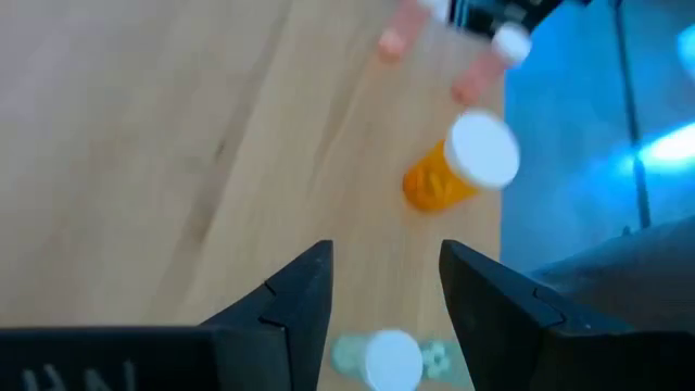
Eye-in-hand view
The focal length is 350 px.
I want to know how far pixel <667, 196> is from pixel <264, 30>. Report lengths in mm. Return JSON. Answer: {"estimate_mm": 2035}
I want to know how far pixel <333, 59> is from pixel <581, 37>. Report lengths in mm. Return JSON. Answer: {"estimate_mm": 2169}
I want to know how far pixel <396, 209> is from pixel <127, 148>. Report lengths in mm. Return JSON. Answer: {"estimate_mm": 267}
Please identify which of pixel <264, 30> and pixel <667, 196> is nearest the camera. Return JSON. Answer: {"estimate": "pixel <264, 30>"}
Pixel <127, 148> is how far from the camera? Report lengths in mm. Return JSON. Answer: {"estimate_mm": 336}
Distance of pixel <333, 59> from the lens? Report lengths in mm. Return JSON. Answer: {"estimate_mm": 282}
